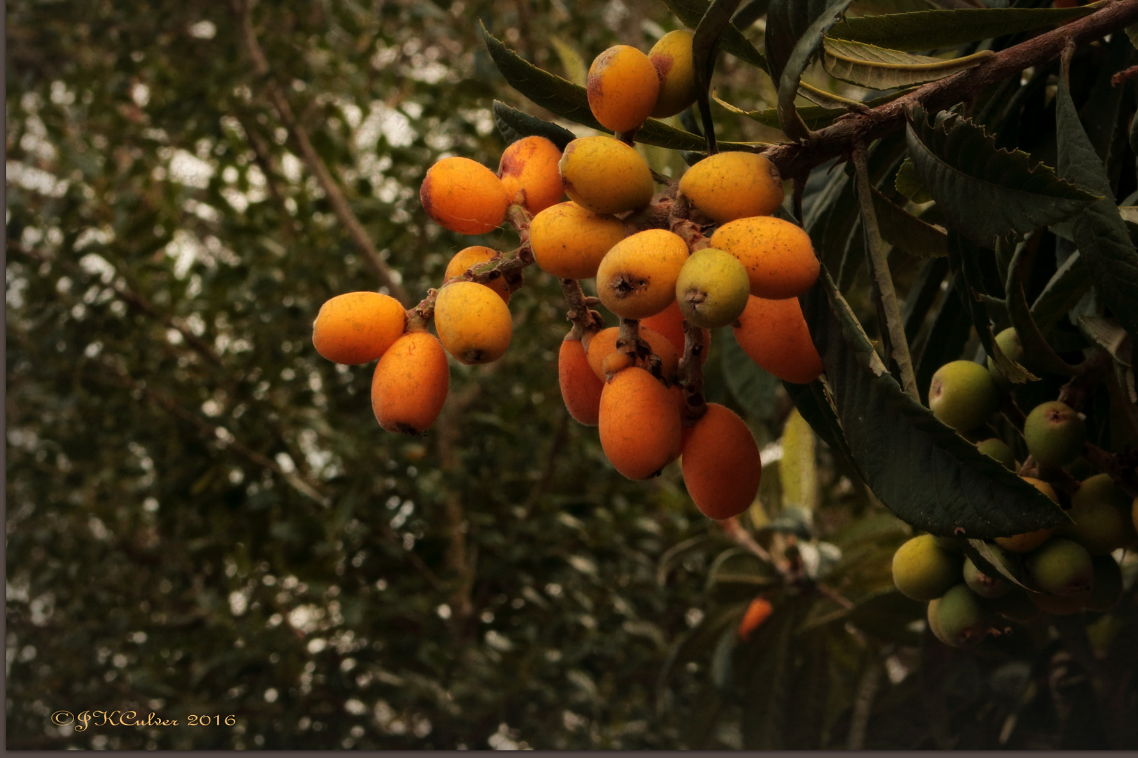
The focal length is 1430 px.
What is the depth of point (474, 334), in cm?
52.7
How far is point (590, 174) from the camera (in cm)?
51.8
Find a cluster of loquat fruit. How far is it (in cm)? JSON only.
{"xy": [631, 274], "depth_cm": 50.1}
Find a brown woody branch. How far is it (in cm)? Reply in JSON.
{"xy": [948, 89], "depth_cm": 61.4}
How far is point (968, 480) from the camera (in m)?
0.526
